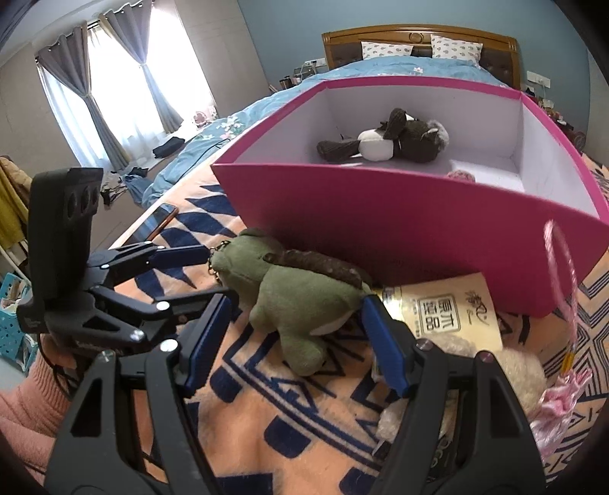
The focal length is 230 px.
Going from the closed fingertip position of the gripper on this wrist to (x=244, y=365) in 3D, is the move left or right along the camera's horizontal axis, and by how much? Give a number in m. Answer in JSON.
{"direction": "left", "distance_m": 0.039}

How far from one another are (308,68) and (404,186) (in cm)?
250.3

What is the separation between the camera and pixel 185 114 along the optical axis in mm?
2015

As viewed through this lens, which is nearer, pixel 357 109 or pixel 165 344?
pixel 165 344

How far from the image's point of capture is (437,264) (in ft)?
0.387

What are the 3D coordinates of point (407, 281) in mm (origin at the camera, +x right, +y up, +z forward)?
(77, -29, 145)

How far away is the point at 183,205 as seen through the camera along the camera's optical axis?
367mm

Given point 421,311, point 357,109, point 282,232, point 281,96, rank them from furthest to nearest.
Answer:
1. point 281,96
2. point 357,109
3. point 282,232
4. point 421,311

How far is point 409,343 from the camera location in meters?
0.072

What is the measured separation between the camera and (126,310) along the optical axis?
101mm

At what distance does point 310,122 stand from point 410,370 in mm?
293

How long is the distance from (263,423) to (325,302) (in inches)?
4.03

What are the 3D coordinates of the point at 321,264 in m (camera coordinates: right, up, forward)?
(0.014, -0.014, 0.125)

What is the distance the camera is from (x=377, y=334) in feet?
0.285

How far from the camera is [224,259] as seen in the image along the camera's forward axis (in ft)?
0.522

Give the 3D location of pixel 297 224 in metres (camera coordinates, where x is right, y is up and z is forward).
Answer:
(0.002, 0.010, 0.164)

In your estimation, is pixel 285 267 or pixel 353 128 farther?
pixel 353 128

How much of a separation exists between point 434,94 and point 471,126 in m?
0.062

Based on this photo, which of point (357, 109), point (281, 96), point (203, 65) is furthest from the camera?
point (203, 65)

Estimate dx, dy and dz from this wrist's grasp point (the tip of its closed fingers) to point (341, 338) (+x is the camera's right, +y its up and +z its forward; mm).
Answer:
(33, -35, 27)

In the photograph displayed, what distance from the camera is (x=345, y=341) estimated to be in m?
0.154

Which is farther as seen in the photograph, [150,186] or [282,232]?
[150,186]

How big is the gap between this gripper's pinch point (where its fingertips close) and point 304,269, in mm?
20

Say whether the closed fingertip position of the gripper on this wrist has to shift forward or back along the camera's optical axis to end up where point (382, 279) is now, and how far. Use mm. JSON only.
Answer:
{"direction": "forward", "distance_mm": 31}

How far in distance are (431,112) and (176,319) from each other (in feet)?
1.103

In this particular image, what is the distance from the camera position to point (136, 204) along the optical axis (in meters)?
1.684

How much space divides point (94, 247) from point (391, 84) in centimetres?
221.6
